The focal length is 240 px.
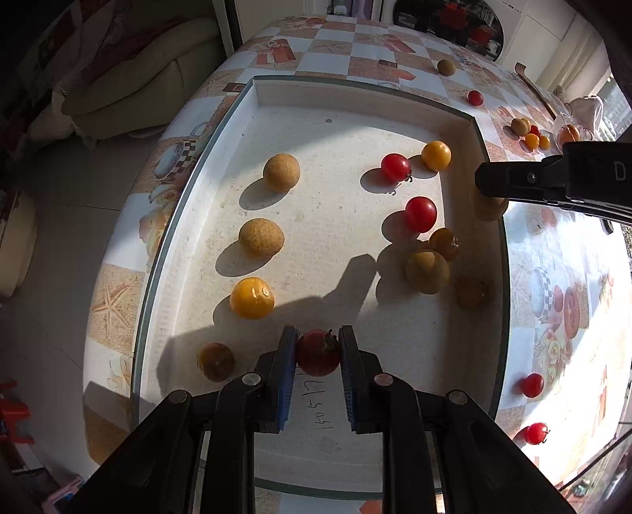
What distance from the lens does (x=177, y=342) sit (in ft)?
0.46

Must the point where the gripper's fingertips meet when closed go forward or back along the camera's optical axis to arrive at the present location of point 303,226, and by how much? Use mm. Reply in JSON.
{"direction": "forward", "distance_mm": 29}

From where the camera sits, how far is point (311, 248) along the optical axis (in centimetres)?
15.5

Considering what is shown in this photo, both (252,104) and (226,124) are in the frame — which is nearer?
(226,124)

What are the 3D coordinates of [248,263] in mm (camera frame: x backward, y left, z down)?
(-153, 45, -4)

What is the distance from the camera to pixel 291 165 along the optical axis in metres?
0.15

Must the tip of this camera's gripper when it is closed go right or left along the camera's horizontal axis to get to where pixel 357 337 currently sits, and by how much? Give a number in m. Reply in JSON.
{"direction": "right", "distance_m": 0.023}

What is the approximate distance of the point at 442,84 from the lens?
22.5 cm

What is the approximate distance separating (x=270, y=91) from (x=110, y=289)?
0.23m

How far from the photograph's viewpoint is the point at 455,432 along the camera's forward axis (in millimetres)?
48

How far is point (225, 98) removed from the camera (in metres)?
0.20

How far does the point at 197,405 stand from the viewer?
0.07 m

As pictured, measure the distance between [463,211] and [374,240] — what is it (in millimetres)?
85

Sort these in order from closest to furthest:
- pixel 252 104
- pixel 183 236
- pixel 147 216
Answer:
pixel 183 236 < pixel 147 216 < pixel 252 104

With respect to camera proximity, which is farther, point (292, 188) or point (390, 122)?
point (390, 122)

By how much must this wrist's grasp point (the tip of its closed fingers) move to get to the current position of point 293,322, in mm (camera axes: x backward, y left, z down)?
(-12, 14, -4)

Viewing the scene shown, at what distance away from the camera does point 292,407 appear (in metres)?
0.13

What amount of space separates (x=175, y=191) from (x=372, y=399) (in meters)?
0.20

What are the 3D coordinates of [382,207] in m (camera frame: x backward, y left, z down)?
(-0.164, -0.045, -0.044)

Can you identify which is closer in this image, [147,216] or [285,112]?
[147,216]

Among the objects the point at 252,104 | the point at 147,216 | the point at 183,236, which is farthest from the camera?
the point at 252,104

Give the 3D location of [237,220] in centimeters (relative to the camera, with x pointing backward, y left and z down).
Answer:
(-16.2, 5.6, -3.5)

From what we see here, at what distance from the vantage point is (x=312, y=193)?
16.7 cm

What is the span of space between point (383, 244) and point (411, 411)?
11.4 cm

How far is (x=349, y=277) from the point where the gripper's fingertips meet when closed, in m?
0.04

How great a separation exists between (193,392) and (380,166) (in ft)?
0.70

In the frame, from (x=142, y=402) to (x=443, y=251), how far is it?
211 millimetres
